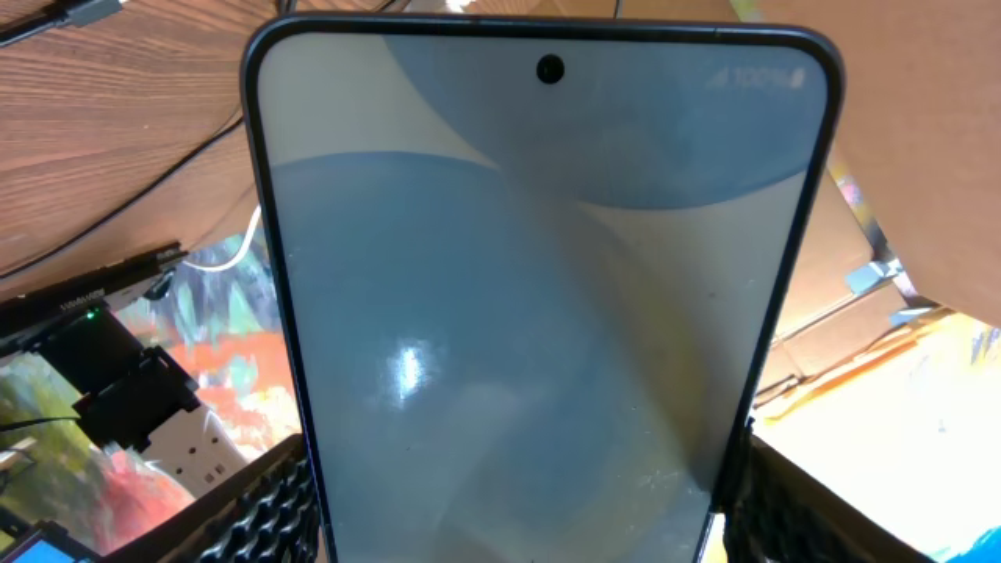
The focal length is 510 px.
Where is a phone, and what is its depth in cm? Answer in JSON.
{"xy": [532, 297], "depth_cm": 7.7}
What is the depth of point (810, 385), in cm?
99.3
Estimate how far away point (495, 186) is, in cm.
7.0
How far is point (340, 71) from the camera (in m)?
0.06
